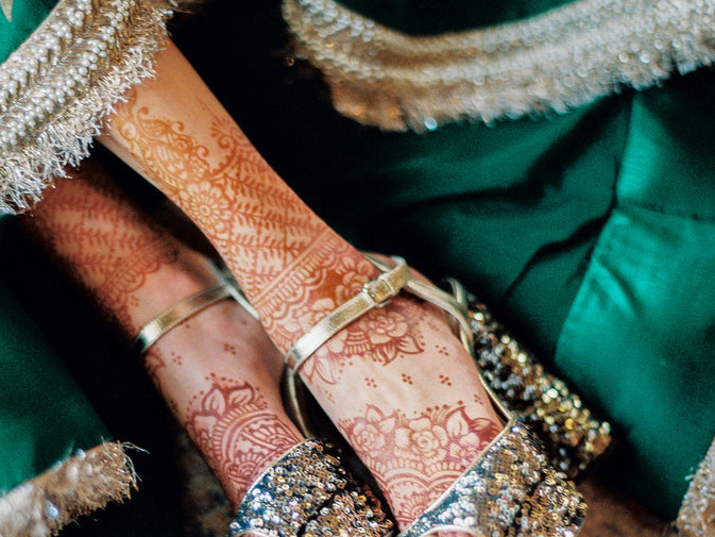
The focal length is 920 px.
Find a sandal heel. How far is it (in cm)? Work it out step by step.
Location: (538, 397)
Endpoints: (465, 295), (594, 462)
Apparent span = √((594 − 465)² + (462 − 295)²) = 211 px
True span ≈ 12.8 cm
Depth = focal length × true span ÷ apparent span = 920 × 12.8 ÷ 211 = 55.8 cm
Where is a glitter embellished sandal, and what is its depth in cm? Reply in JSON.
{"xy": [479, 496], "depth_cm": 50.5}
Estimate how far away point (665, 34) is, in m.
0.526
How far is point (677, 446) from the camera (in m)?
0.545
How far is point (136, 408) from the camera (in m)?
0.602
